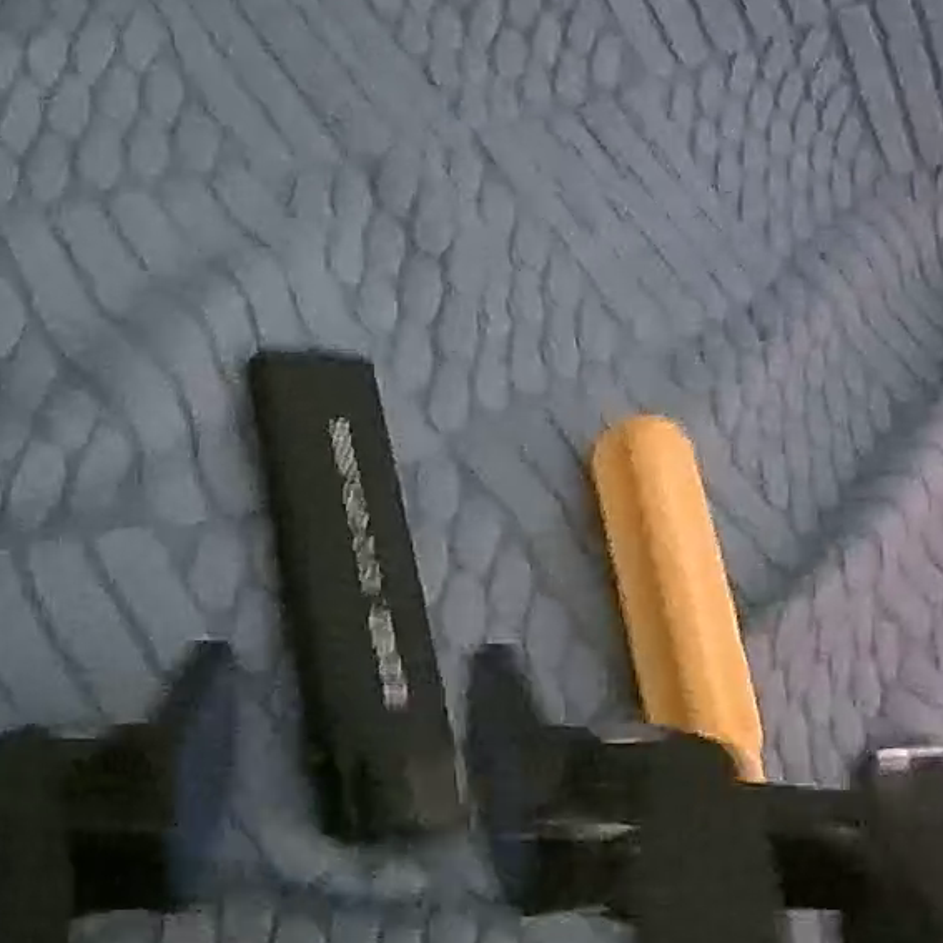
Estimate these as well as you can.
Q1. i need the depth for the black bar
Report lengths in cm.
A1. 19.9

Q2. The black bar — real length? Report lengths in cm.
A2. 8.4

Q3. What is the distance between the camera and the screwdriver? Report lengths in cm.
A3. 22.8

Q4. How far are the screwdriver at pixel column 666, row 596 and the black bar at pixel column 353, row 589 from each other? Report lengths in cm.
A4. 6.5

